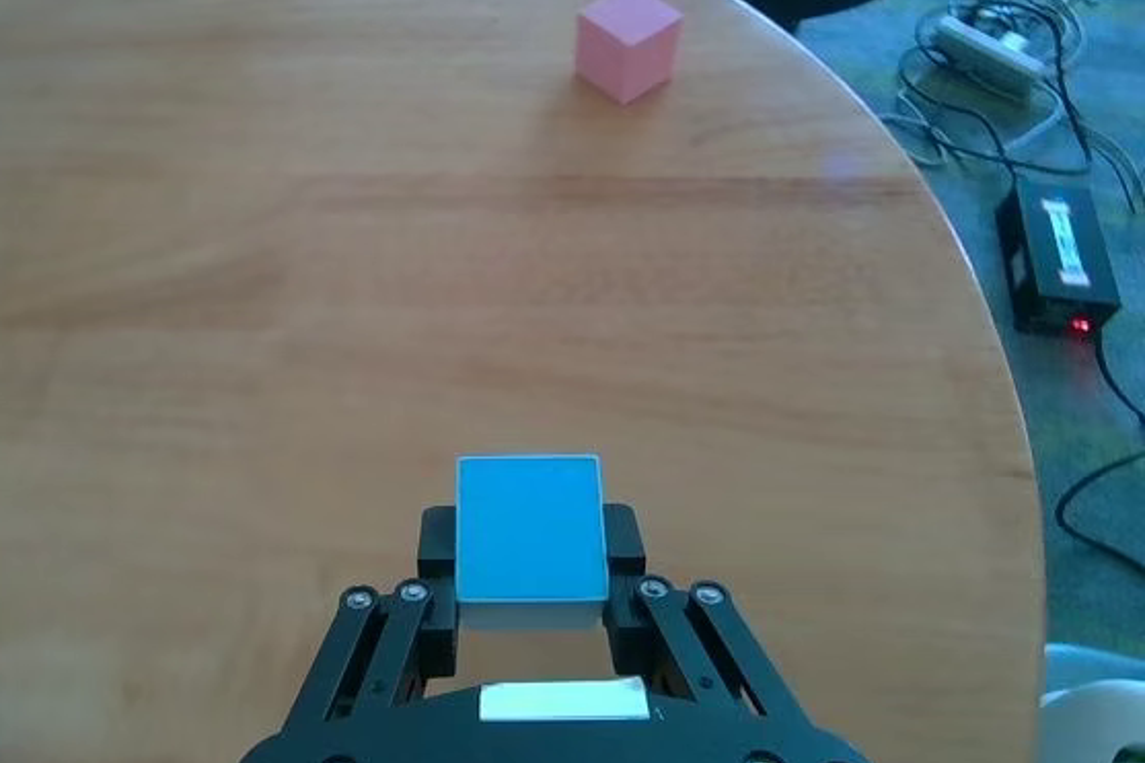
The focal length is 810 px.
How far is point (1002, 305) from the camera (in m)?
1.16
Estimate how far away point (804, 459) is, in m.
0.24
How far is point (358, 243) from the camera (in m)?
0.30
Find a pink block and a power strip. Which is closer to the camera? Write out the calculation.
Pink block: pixel (632, 29), depth ≈ 31.6 cm
Power strip: pixel (1002, 64), depth ≈ 137.5 cm
Compare the depths: 31.6 < 137.5
Closer: pink block
